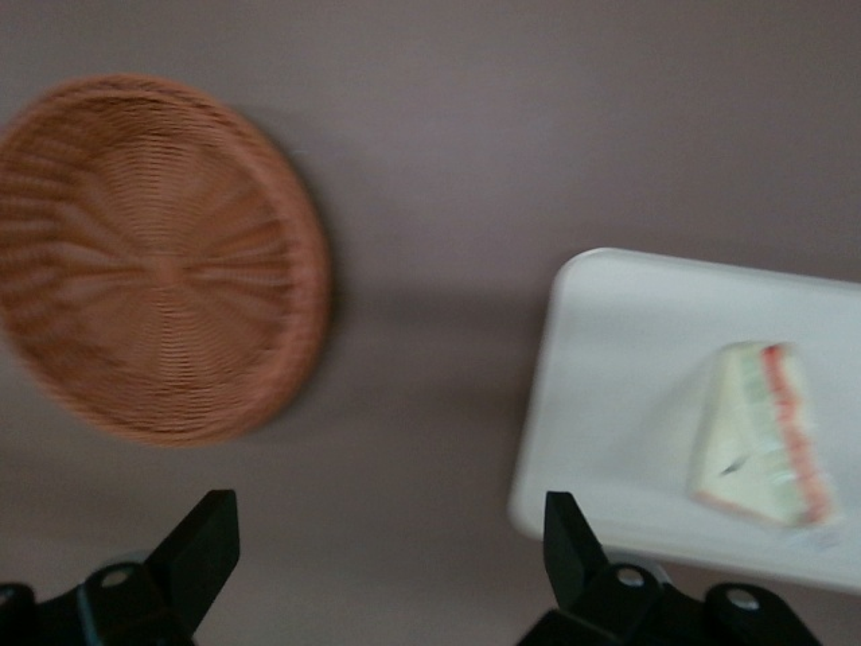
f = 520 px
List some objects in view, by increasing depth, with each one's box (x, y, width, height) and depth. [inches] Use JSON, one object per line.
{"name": "white rectangular tray", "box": [510, 249, 351, 342], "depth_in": 17.4}
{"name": "brown wicker basket", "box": [0, 75, 330, 370], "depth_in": 17.9}

